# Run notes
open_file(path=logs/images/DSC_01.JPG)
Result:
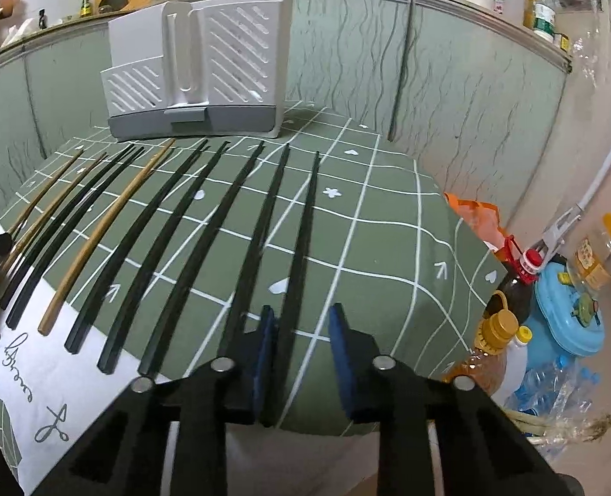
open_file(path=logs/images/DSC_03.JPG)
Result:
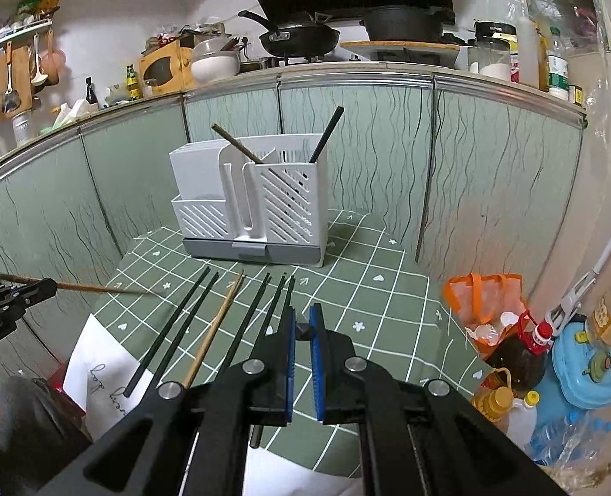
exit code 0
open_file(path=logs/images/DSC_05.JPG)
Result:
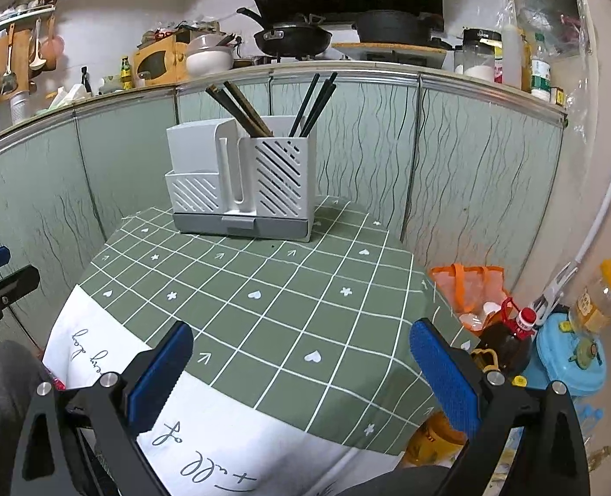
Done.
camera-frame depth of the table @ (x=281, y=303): 306 millimetres
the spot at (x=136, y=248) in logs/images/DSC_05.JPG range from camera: 400 millimetres
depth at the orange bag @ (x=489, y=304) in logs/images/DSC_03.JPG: 573 millimetres
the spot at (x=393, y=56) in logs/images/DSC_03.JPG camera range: 760 millimetres
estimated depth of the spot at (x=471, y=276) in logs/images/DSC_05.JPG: 629 millimetres
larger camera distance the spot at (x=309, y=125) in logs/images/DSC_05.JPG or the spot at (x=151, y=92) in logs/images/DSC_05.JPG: the spot at (x=151, y=92) in logs/images/DSC_05.JPG
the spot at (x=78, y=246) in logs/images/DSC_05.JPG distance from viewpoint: 660 millimetres
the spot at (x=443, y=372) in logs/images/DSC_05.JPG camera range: 79 millimetres
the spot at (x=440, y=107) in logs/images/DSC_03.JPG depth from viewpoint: 533 millimetres
